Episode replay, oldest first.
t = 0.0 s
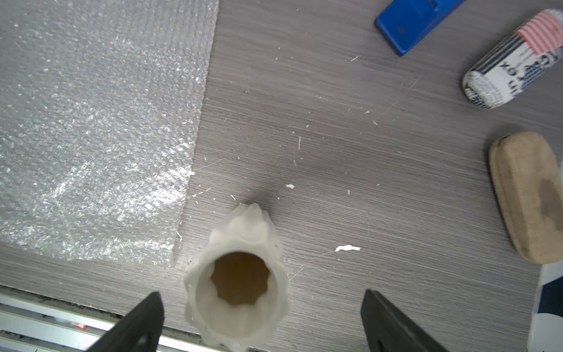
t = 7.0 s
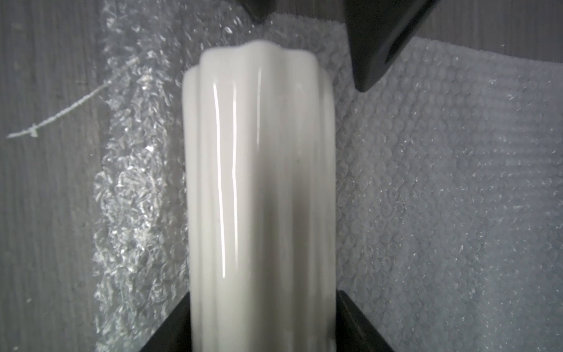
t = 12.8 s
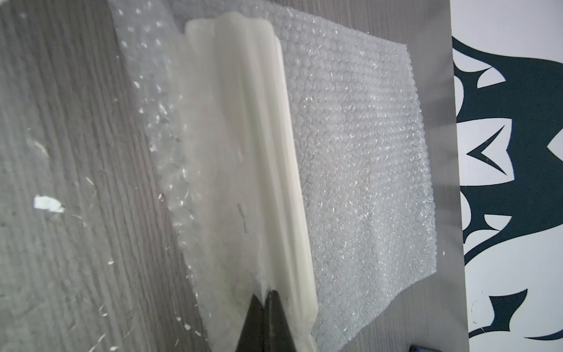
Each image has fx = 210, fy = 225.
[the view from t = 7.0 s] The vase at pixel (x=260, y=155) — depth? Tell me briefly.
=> Estimated at 2.5 in.
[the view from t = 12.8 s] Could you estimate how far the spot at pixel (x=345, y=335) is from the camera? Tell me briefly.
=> Depth: 8.1 in.
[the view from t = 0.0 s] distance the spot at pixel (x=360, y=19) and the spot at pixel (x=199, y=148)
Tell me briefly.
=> Straight line: 10.8 in.
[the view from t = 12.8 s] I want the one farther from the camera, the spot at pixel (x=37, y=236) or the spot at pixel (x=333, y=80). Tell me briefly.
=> The spot at pixel (x=333, y=80) is deeper.
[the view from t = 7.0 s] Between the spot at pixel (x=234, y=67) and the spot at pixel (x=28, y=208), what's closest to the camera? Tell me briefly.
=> Going with the spot at pixel (x=234, y=67).
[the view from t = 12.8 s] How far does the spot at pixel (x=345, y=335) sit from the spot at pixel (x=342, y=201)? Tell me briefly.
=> About 4.8 in, straight-line.
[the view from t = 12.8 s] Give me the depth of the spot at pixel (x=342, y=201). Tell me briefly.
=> About 8.1 in.
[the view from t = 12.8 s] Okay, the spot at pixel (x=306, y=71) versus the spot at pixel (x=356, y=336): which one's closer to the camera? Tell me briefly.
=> The spot at pixel (x=306, y=71) is closest.
